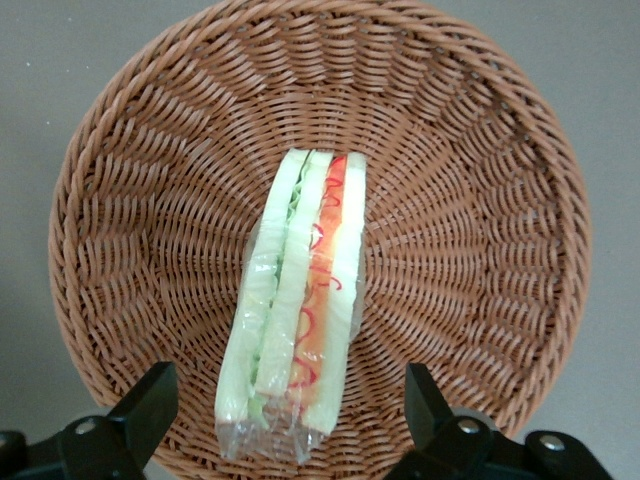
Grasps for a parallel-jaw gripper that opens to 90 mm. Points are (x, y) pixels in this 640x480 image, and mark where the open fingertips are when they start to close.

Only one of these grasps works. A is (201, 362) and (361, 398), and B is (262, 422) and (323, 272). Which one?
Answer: A

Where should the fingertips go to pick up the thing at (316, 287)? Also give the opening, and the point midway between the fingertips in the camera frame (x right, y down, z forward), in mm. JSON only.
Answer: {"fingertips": [[207, 342], [376, 357]], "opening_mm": 73, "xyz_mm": [-13, 45, 167]}

